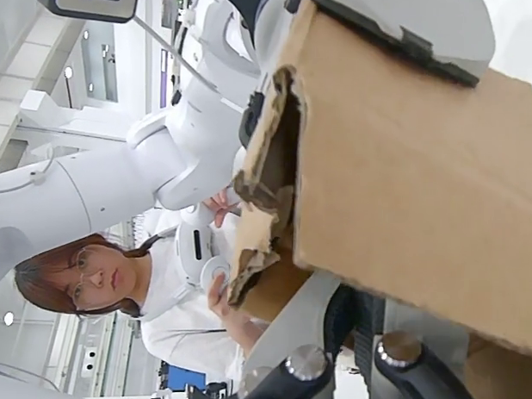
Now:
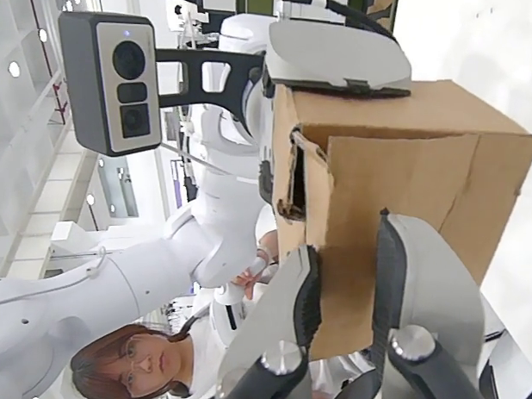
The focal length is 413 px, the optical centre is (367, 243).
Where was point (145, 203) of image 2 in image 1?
[127, 90]
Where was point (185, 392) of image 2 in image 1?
[136, 311]
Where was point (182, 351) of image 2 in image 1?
[139, 269]
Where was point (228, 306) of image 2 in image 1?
[196, 231]
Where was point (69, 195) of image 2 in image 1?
[46, 62]
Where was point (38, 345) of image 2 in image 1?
out of view
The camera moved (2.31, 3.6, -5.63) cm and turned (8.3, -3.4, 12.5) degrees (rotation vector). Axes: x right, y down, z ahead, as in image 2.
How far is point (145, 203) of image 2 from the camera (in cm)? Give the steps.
Same point in image 1: (127, 90)
Lens distortion: small
Without the rotation = (127, 90) rotated by (-8.3, 3.4, -12.5) degrees = (147, 207)
Shift in y = 207 - 203 = 4 px, too small to triangulate
Depth ≈ 572.5 cm
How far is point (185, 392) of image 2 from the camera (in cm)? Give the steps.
Same point in image 1: (136, 311)
Lens distortion: small
Without the rotation = (136, 311) rotated by (-8.3, 3.4, -12.5) degrees = (185, 418)
Shift in y = 418 - 392 = 26 px
Pixels from centre = 418 - 243 = 175 px
Depth = (focal length * move down - pixels from centre * move ahead) / shift = (413 * 3.6 - 175 * (-5.63)) / 26 = (1486.8 - (-985.25)) / 26 = 2472.05 / 26 = 95.1 cm
